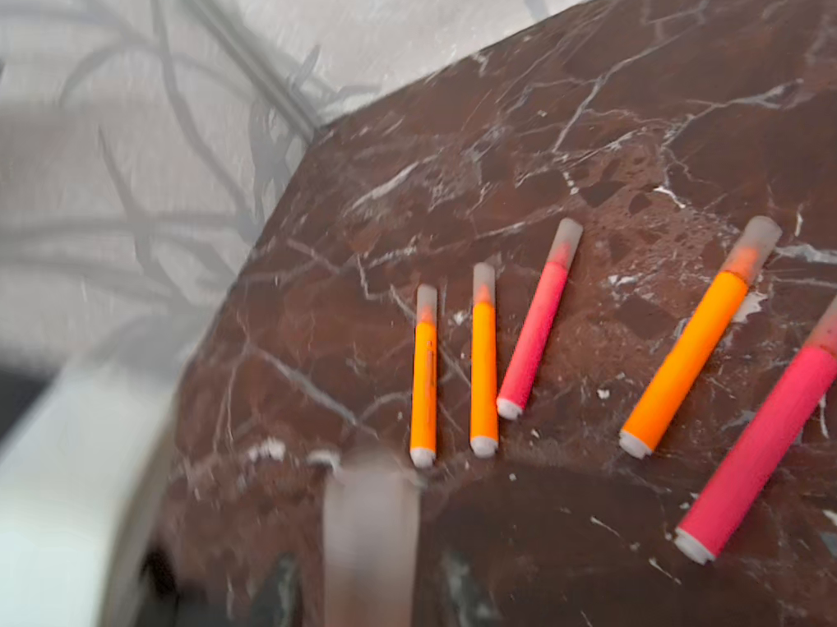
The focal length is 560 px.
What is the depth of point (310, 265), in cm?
59.8
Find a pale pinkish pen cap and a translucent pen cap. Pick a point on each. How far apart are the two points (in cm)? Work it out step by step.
Pale pinkish pen cap: at (483, 267), depth ~ 40.0 cm
Translucent pen cap: at (757, 240), depth ~ 28.1 cm
Offset across the image ~ 11.4 cm
Depth offset = 40.0 - 28.1 = 11.9 cm
Total distance = sqrt(offset across the image**2 + depth offset**2) = sqrt(11.4**2 + 11.9**2) = 16.5 cm
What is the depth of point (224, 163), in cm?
78.7
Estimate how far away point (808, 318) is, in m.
0.26
